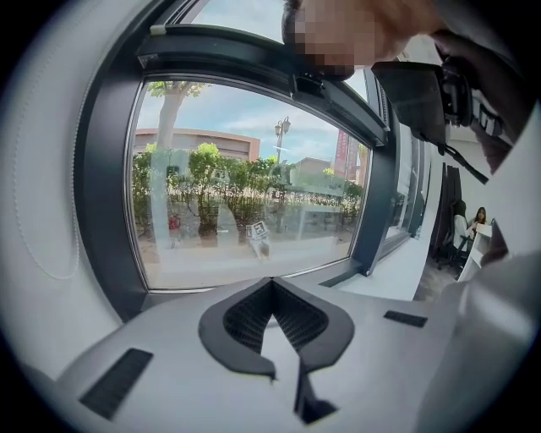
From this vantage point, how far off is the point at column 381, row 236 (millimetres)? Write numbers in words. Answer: Four hundred sixty-nine millimetres.
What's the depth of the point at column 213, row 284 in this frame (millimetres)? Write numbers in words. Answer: Three hundred thirty-six millimetres.
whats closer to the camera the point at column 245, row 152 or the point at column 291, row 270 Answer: The point at column 245, row 152.
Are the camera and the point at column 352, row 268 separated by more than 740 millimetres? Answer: Nope.
